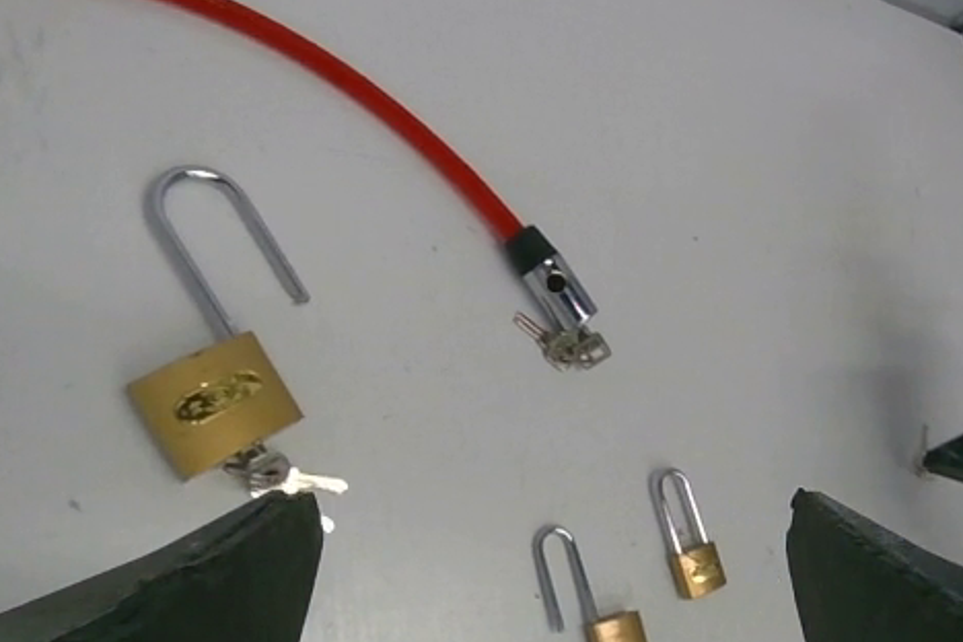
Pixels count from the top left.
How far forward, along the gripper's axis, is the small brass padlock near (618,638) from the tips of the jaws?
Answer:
9.2 centimetres.
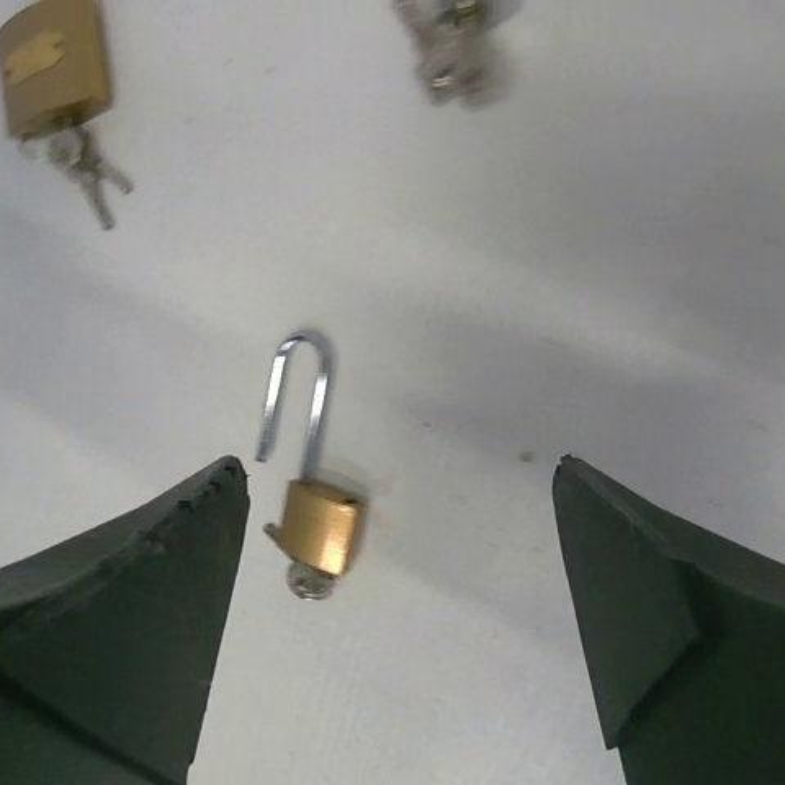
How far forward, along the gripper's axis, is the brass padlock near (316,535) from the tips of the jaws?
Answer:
2.3 centimetres.
